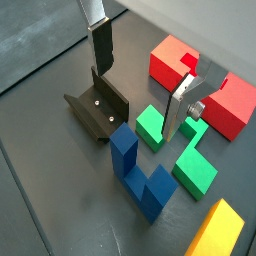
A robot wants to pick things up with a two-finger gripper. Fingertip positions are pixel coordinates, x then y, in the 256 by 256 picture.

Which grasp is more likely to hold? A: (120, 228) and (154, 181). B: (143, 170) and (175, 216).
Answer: B

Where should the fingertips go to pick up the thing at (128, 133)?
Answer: [[131, 203], [162, 161]]

